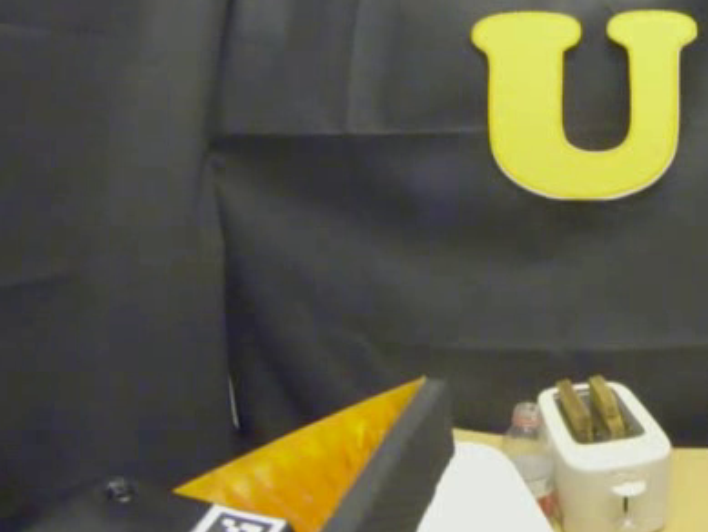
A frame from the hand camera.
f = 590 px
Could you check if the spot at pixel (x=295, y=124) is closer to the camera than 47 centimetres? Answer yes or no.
No.
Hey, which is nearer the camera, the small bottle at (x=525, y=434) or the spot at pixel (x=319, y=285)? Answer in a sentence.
The closer one is the small bottle at (x=525, y=434).
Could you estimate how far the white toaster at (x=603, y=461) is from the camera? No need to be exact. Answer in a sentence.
The white toaster at (x=603, y=461) sits about 61 centimetres away.
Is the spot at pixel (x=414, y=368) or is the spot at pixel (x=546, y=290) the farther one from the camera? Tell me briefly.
The spot at pixel (x=414, y=368), I'd say.
